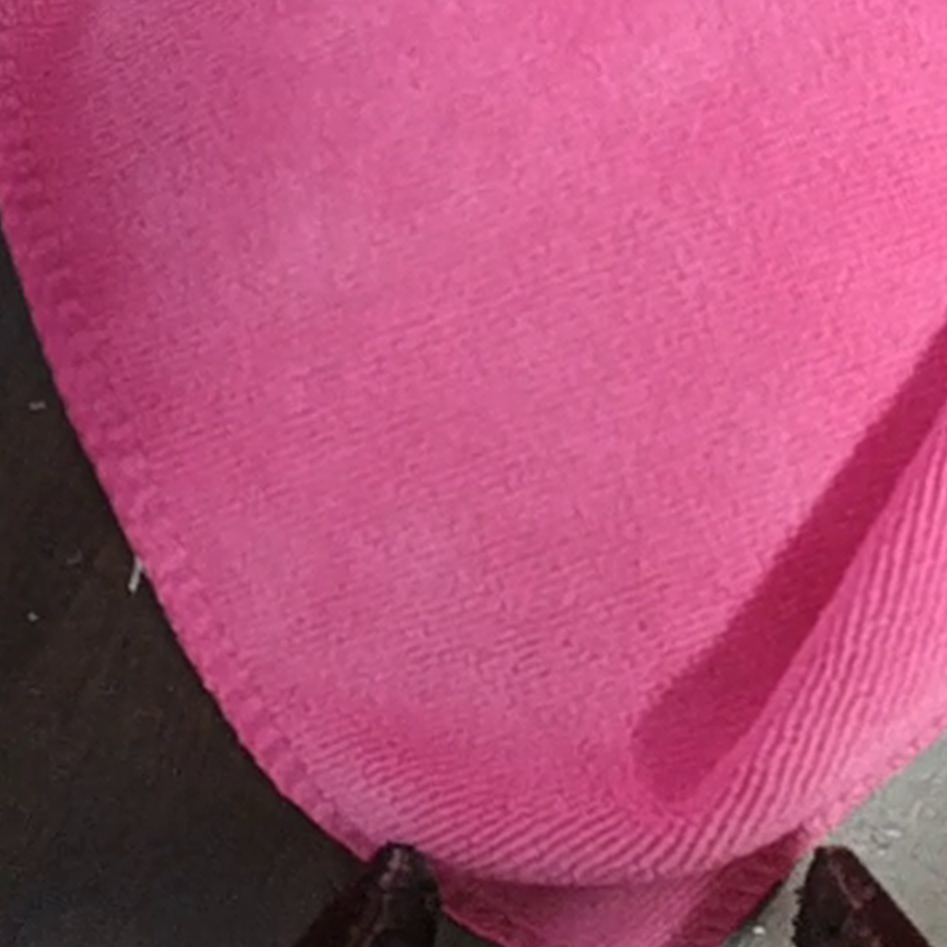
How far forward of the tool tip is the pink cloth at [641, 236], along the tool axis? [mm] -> Something like 31 mm.
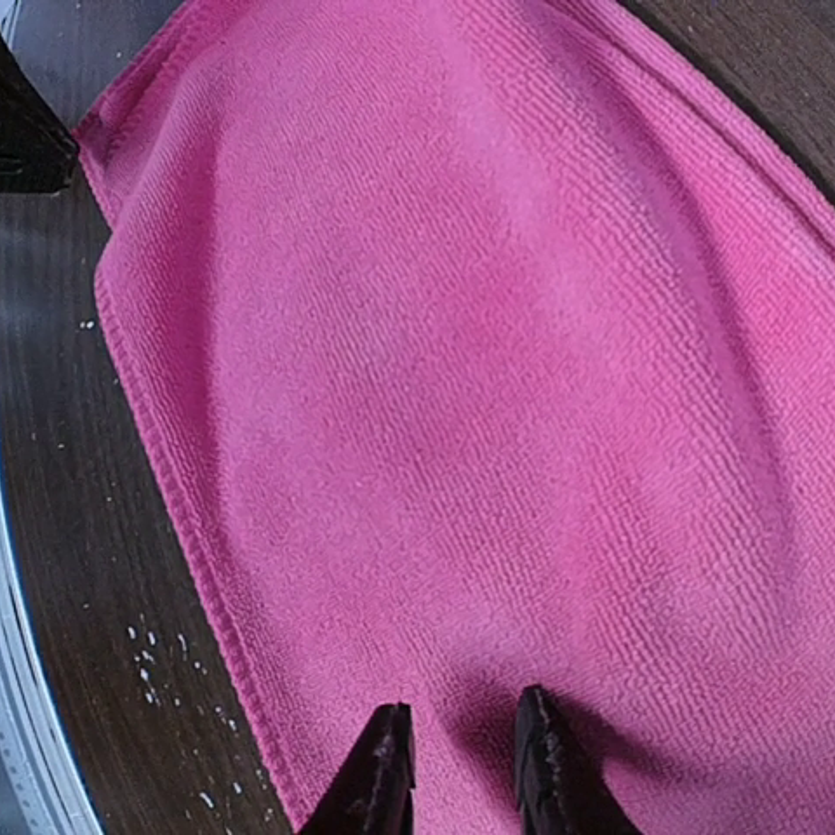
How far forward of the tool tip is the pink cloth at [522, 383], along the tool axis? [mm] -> Something like 27 mm.
